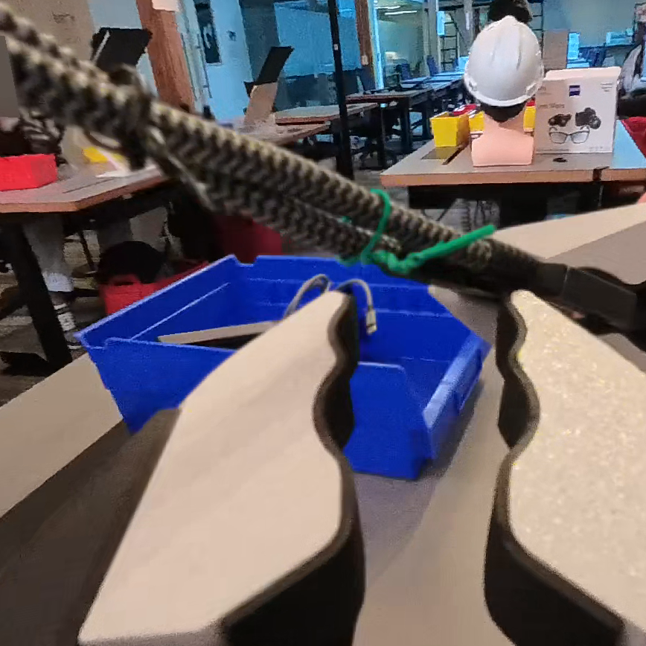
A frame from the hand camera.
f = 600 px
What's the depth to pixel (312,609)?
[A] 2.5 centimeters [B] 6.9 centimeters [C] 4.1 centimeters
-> B
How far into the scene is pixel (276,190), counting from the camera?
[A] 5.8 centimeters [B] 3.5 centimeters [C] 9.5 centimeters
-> C
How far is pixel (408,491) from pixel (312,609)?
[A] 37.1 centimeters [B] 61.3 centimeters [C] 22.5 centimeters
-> A
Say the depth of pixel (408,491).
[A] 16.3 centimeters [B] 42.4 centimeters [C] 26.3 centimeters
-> B
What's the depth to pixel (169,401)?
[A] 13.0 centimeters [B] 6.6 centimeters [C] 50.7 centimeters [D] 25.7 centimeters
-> C
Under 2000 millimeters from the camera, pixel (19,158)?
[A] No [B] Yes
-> A
